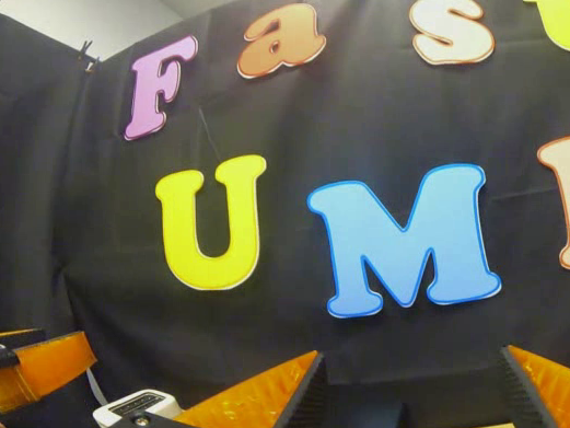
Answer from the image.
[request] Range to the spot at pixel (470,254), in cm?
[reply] Approximately 58.6 centimetres
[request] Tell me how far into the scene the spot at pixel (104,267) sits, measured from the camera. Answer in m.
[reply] Approximately 0.870 metres
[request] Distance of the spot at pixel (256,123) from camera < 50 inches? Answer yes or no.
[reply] Yes
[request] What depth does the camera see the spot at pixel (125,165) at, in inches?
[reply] Approximately 36.3 inches
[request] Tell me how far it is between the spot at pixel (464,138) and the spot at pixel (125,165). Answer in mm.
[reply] Approximately 871 millimetres
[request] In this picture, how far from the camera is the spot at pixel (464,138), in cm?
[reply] Approximately 60.6 centimetres
